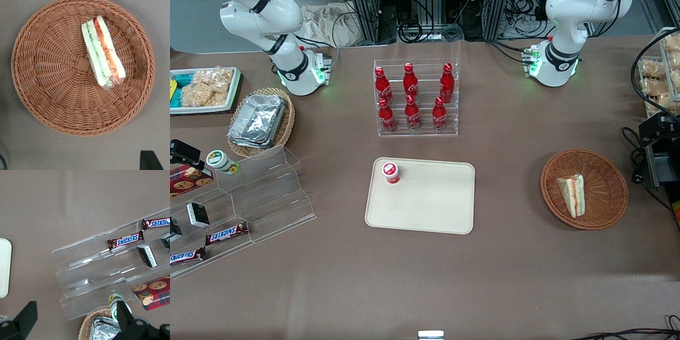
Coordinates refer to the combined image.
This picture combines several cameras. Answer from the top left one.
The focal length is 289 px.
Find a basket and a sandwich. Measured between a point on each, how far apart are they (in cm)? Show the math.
Basket: pixel (50, 85), depth ≈ 62.3 cm
Sandwich: pixel (103, 51), depth ≈ 53.8 cm
Difference in the image plane ≈ 13.5 cm
Depth difference = 62.3 − 53.8 = 8.5 cm
Total distance = √(difference in the image plane² + depth difference²) = √(13.5² + 8.5²) = 16.0 cm
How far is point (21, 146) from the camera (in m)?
0.675
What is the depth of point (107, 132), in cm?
59.4
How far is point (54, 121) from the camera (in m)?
0.602
